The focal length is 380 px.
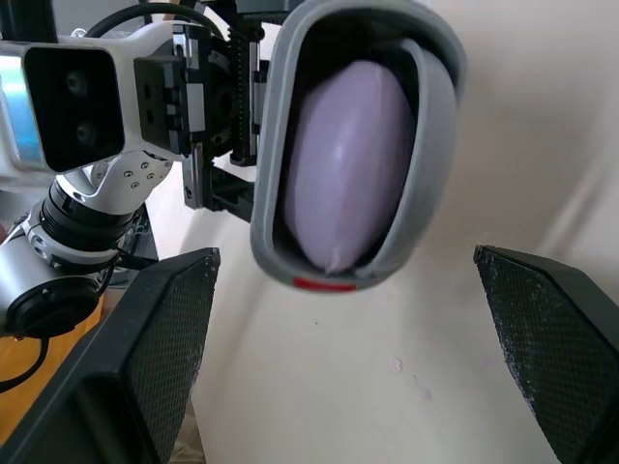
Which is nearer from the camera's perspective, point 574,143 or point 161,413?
point 161,413

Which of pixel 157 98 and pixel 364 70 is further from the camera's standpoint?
pixel 157 98

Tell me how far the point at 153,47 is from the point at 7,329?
246mm

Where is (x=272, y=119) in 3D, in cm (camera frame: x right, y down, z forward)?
(-0.8, -2.3, 7.6)

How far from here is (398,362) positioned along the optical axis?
138 millimetres

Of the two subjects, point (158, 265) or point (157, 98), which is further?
point (157, 98)

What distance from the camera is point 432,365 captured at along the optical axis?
122 millimetres

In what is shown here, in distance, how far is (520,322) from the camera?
81 millimetres

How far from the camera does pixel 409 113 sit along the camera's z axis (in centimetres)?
7.3

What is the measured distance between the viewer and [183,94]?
14.2cm

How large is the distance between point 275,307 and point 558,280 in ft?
0.62

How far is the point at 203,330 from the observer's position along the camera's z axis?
86mm

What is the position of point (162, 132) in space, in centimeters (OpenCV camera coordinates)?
(-6.1, -4.0, 15.2)

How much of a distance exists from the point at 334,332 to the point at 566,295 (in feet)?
0.40

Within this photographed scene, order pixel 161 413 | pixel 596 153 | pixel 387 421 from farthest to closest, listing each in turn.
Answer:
pixel 387 421 → pixel 596 153 → pixel 161 413

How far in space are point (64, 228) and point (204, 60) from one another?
18.8 cm

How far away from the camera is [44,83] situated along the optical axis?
0.393 ft

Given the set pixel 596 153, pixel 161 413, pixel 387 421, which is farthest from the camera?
pixel 387 421

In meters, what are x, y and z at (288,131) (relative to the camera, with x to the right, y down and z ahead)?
(-0.005, -0.021, 0.081)

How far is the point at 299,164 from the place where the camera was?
7.8 centimetres

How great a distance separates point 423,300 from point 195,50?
0.411 ft

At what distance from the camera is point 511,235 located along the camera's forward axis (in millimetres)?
110

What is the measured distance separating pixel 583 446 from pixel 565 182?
0.07 meters
